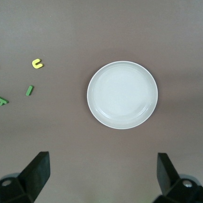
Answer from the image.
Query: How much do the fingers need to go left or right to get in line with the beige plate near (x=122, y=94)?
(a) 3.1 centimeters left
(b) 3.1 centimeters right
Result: (b) 3.1 centimeters right
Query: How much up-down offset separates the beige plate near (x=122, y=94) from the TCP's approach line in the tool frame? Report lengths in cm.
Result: 0.6 centimeters up
